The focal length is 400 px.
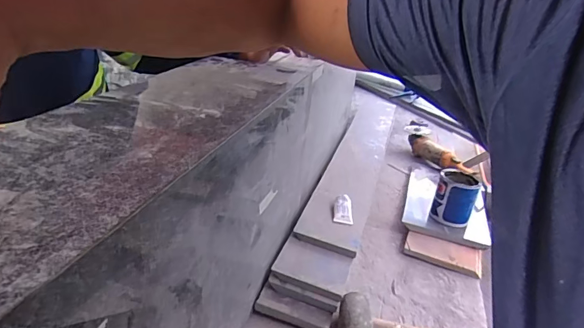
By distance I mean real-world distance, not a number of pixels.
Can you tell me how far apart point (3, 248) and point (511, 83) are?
33.0cm

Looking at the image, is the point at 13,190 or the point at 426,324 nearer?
the point at 13,190

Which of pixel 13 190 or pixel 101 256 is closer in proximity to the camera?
pixel 101 256

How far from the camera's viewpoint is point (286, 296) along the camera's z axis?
78.0cm

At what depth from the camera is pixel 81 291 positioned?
269mm

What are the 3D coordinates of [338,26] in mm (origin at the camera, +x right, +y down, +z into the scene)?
(34, -102, 295)

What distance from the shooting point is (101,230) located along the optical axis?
28.5 cm

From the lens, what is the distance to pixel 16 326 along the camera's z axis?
0.223 m

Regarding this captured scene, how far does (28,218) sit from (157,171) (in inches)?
4.32

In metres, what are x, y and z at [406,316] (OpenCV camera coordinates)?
(0.235, 0.314, 0.820)

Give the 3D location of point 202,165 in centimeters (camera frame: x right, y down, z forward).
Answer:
(-9.1, 0.1, 40.7)

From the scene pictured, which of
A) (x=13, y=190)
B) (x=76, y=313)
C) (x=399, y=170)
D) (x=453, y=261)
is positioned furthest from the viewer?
(x=399, y=170)

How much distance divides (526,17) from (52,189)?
356mm

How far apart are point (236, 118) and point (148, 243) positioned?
23.0 centimetres

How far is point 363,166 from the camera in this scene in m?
1.236

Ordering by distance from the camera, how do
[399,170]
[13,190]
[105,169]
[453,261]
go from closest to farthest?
[13,190] → [105,169] → [453,261] → [399,170]

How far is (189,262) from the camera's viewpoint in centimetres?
43.2

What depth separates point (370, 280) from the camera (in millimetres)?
907

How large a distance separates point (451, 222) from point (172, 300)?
86.4cm

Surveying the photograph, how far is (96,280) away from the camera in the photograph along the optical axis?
0.282 metres

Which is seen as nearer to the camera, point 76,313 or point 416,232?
point 76,313

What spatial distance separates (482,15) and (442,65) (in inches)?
1.93

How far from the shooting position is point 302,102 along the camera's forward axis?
30.84 inches
